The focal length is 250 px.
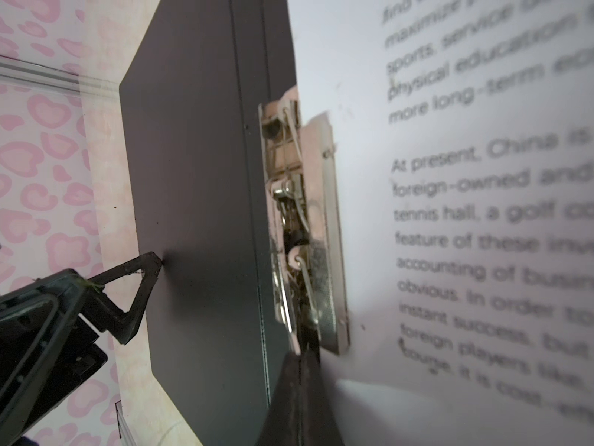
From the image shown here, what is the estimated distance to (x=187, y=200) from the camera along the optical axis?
0.171 m

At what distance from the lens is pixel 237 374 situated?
0.468 ft

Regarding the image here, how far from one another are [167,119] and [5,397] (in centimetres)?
16.9

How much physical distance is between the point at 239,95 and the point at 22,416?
190 millimetres

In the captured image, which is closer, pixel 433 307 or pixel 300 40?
pixel 433 307

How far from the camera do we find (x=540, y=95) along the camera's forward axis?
1.77 inches

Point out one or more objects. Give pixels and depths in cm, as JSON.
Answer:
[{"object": "clip", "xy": [303, 231], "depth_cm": 8.8}, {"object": "files", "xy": [485, 231], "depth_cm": 5.3}]

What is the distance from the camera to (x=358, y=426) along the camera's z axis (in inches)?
3.17

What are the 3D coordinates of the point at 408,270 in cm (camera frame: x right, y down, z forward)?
(2.9, 1.2, 6.5)

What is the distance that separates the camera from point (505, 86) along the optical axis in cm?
4.8

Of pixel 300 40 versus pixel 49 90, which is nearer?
pixel 300 40

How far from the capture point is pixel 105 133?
37.2 cm

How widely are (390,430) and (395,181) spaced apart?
6.8cm

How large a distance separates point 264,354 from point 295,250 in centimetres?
6.2

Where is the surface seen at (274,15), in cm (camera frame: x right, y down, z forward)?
(-0.8, -7.2, 9.2)

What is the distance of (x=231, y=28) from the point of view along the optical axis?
4.49 inches

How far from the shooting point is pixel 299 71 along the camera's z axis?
84mm

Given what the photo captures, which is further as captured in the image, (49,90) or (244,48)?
(49,90)
